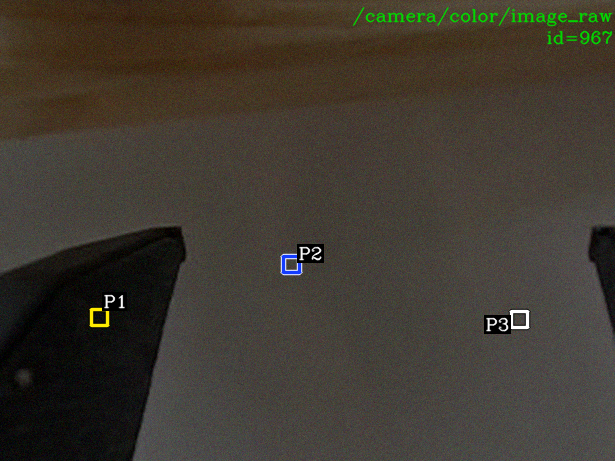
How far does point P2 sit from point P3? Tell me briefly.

Roughly 47 mm in a straight line.

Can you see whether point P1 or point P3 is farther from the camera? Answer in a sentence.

It would be point P3.

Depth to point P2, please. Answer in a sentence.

I'd estimate 120 mm.

